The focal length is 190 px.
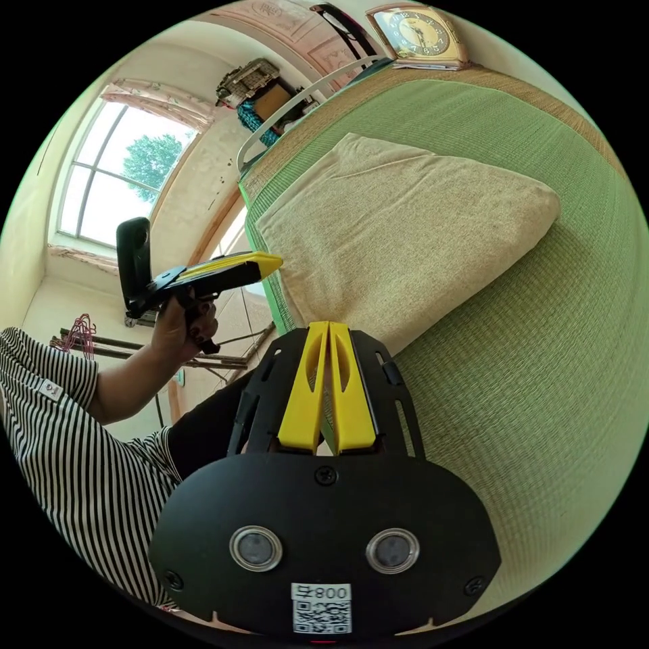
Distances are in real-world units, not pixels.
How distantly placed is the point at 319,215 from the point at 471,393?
24.2 cm

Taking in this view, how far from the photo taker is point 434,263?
0.133 m

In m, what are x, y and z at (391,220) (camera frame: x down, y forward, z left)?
(-0.107, 0.156, -0.063)

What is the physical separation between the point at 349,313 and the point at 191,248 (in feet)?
9.875

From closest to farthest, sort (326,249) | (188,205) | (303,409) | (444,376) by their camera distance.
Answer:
1. (303,409)
2. (444,376)
3. (326,249)
4. (188,205)

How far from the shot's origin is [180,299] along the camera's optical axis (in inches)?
6.18

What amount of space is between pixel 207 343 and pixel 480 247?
302mm

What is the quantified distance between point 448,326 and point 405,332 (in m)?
0.037

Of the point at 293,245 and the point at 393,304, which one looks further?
the point at 293,245

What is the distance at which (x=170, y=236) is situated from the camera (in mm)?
1845

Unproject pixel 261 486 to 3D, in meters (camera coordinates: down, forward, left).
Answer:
(0.043, 0.041, 0.018)

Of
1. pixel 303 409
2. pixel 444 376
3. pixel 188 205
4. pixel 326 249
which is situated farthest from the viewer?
pixel 188 205

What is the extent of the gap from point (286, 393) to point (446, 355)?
0.126m

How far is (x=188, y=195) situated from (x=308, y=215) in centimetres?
263.5

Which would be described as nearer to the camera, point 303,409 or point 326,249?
point 303,409

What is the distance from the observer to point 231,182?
173.6 centimetres

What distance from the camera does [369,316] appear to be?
157 millimetres

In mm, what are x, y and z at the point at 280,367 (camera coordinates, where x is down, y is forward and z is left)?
(16, 86, 21)

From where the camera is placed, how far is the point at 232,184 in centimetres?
176.3

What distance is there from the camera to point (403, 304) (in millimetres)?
144

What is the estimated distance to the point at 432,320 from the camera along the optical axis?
0.133 meters

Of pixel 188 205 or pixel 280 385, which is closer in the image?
pixel 280 385

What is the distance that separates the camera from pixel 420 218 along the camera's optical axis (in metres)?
0.141
